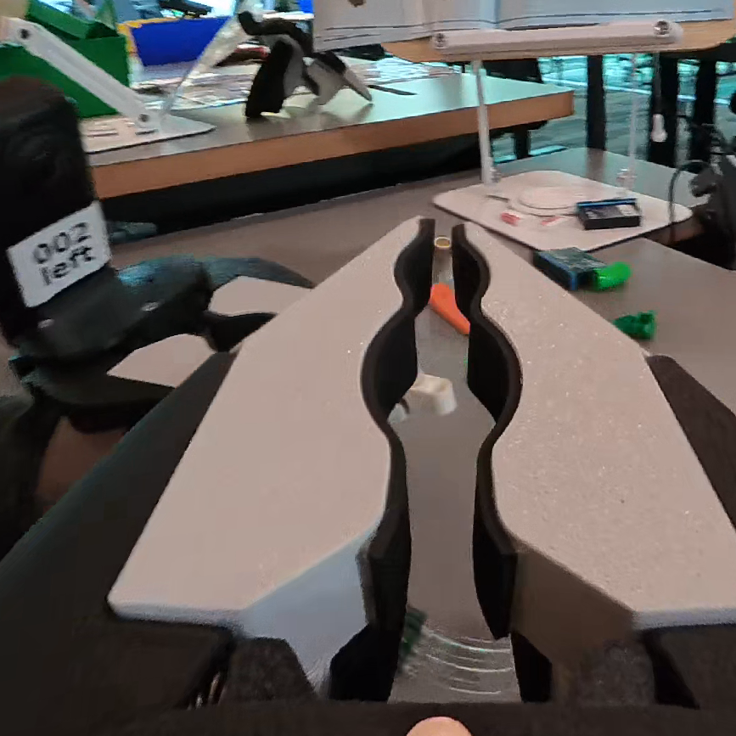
depth to the spot at (67, 586):
2.9 inches
the spot at (701, 120) distance from lens:
89.7 inches
depth difference (the spot at (220, 320) farther than the spot at (658, 407)):
6.5 inches
distance from camera to the spot at (419, 286):
4.8 inches
lens-to-spot at (71, 31) distance:
36.0 inches
